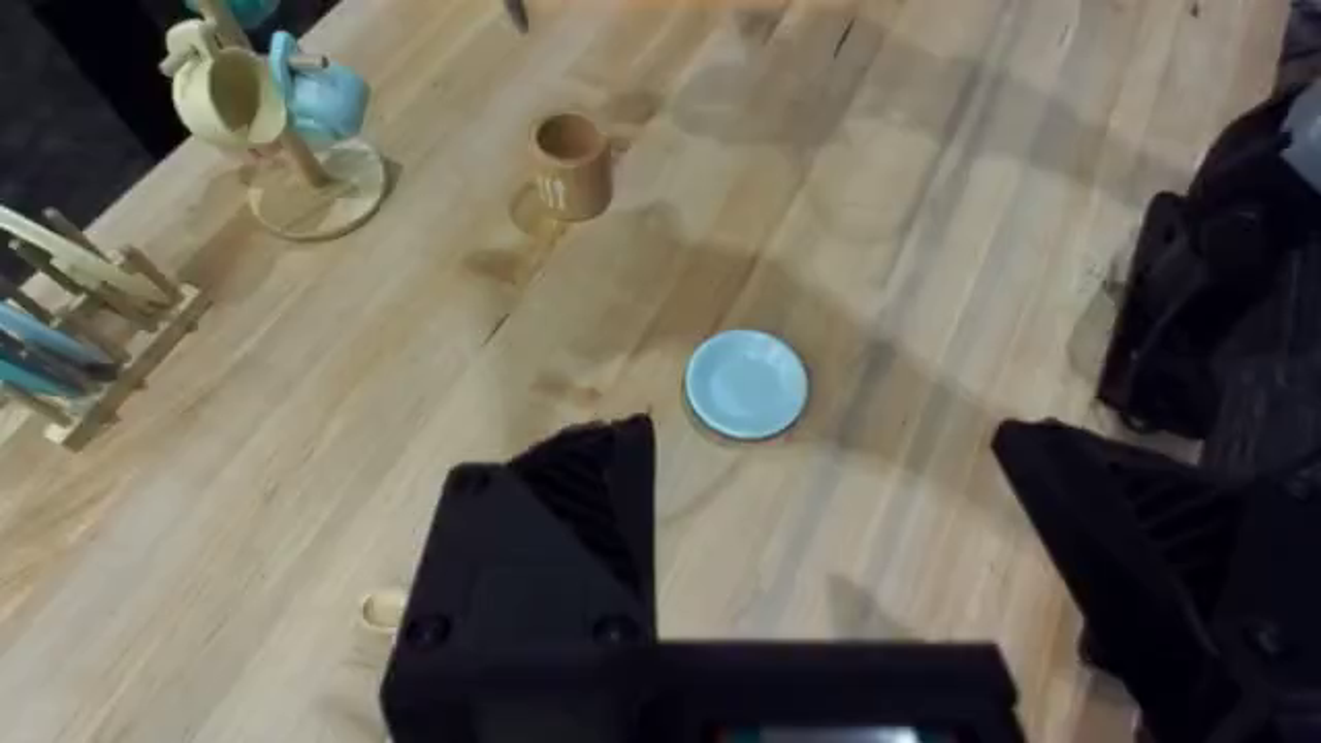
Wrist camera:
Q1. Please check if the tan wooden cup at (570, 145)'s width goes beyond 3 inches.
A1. no

